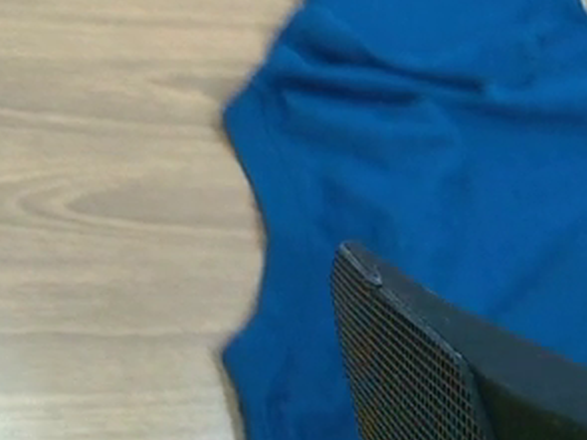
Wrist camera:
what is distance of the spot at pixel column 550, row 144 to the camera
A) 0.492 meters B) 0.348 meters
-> A
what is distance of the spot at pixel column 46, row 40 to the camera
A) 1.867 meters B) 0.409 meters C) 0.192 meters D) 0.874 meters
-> B
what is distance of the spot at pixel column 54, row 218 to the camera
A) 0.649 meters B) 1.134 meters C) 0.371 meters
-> C
